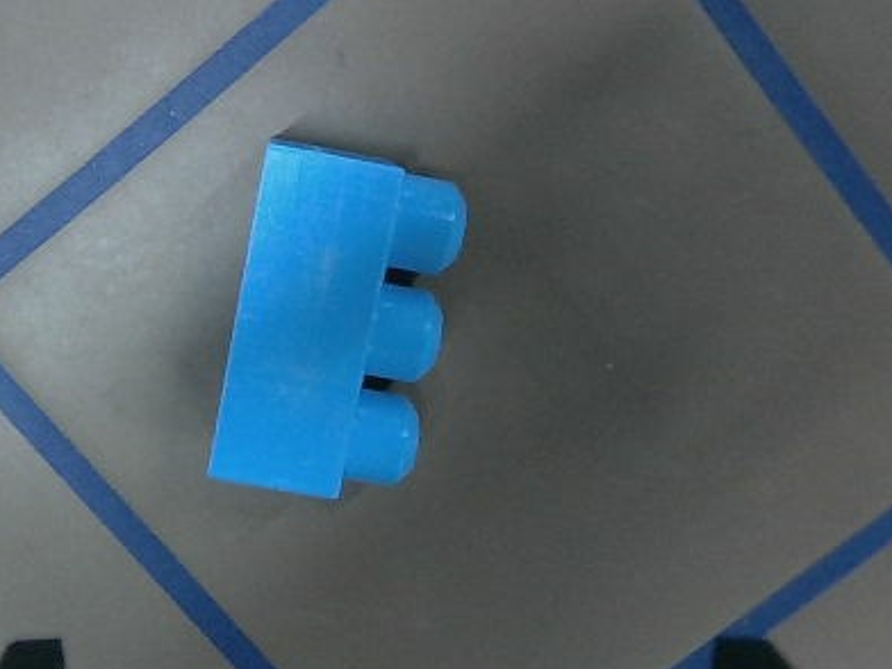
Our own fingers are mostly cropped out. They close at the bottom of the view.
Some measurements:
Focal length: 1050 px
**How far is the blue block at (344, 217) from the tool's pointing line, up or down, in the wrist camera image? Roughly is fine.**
0.06 m up

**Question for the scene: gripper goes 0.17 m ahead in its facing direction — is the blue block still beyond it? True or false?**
false

